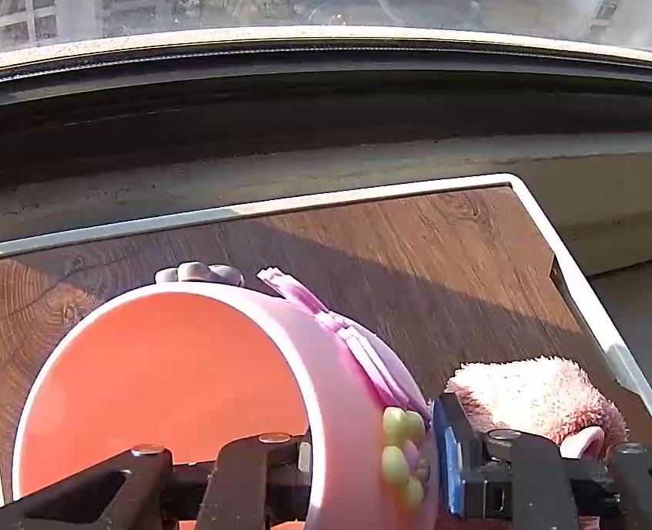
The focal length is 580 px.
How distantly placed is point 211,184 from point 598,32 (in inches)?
16.16

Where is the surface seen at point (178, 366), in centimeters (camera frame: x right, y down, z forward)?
(-4.2, 2.8, 15.9)

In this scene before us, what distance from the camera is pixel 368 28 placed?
433 mm

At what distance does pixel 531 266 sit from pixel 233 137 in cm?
22.2

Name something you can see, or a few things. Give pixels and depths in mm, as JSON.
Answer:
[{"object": "pink container", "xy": [179, 397], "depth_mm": 161}]

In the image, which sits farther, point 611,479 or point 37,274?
point 37,274

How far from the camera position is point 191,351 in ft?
0.516

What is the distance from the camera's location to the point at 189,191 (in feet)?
1.246

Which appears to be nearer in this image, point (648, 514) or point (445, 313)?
point (648, 514)

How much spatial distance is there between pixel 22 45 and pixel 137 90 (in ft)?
0.325

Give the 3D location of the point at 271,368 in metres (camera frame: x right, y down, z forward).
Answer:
(-0.015, 0.029, 0.158)

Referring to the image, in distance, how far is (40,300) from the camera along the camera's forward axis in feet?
0.954

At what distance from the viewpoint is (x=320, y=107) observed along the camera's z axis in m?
0.402

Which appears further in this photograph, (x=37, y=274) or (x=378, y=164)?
(x=378, y=164)

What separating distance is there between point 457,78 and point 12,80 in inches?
13.04

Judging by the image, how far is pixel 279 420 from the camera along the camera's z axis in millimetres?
164

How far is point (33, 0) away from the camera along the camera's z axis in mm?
324

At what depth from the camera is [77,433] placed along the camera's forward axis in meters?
0.149
